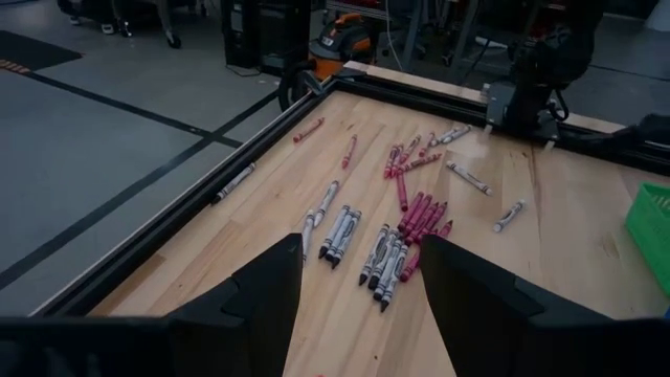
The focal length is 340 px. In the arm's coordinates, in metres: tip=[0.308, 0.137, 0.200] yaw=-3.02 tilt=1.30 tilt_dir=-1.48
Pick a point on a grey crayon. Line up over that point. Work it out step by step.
Grey crayon: pixel (348, 236)
Going straight down, the gripper lands: below the picture
Offset right in the picture ≈ 0.017 m
Offset up in the picture ≈ 0.205 m
Picture right, in the arm's axes = (cos(yaw), sin(yaw)) = (cos(-3.02), sin(-3.02)) = (-0.993, -0.121)
Picture up, in the arm's axes = (-sin(yaw), cos(yaw)) = (0.121, -0.993)
Move = offset right * picture right + offset up * picture up = 0.017 * (-0.993, -0.121) + 0.205 * (0.121, -0.993) = (0.008, -0.206) m
Goal = tip + move = (0.308, 0.137) + (0.008, -0.206) = (0.316, -0.069) m
Length of the move = sqrt(0.008^2 + (-0.206)^2) = 0.206 m
Already lined up (within 0.02 m)? 0.206 >= 0.02, so no
